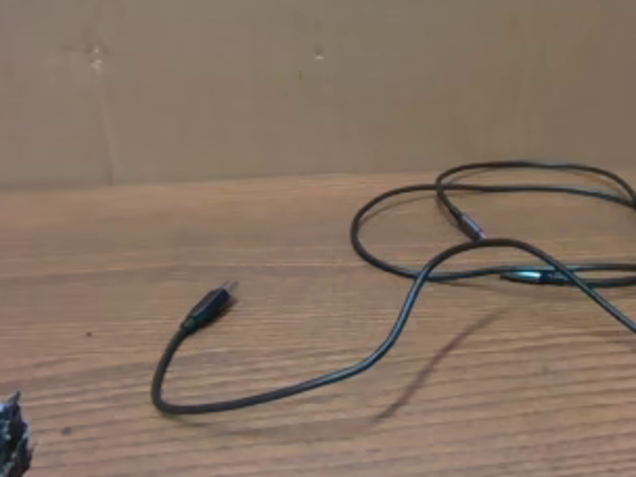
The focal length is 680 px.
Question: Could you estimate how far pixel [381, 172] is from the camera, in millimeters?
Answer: 636 mm

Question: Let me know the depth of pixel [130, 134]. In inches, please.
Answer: 24.4 in

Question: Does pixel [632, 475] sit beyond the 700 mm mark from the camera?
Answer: no

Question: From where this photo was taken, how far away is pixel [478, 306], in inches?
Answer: 17.3 in

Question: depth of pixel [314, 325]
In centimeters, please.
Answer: 43.1 cm

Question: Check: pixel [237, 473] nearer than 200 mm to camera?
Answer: no

